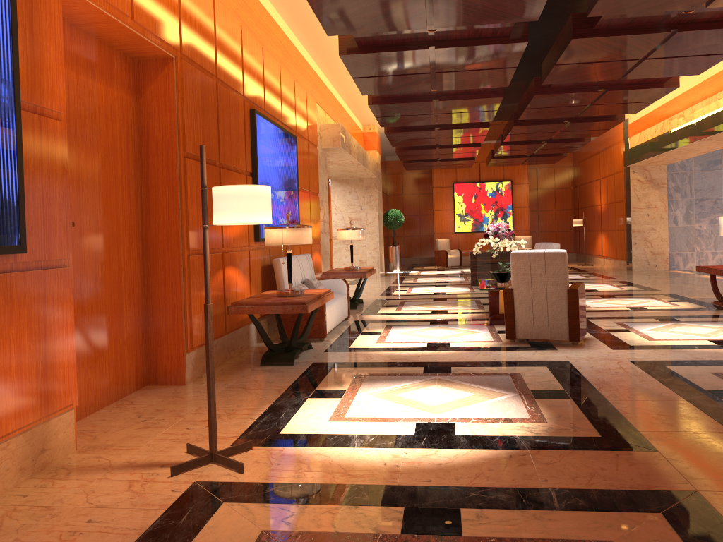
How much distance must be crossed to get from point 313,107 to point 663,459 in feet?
27.2

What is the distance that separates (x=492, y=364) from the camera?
547 cm

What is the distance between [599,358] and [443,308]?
421cm

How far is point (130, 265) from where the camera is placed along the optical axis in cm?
487

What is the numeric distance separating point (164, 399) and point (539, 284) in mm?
3693

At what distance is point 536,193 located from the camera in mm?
23340

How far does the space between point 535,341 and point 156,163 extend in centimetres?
411

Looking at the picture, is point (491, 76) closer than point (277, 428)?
No

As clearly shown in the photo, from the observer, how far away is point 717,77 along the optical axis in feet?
36.1

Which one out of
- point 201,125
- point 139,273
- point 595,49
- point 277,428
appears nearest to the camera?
point 277,428

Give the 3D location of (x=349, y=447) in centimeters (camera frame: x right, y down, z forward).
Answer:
(-6, 111, 345)

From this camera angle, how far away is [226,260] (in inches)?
235

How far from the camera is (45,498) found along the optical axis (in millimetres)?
2880

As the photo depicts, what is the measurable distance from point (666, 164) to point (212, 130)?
14.0 meters

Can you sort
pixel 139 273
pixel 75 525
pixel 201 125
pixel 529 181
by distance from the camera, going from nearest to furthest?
pixel 75 525
pixel 139 273
pixel 201 125
pixel 529 181

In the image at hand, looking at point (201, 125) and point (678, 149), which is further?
point (678, 149)

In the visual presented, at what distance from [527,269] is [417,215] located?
17747mm

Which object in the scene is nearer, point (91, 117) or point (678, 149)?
point (91, 117)

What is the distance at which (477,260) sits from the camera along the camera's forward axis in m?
13.4

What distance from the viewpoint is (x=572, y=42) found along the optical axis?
23.4 ft

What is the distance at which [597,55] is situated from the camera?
768 centimetres

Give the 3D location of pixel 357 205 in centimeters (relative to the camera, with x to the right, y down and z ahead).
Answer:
(-11, -111, 1726)

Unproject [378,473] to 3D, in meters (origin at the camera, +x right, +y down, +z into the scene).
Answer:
(0.08, 1.11, 3.06)
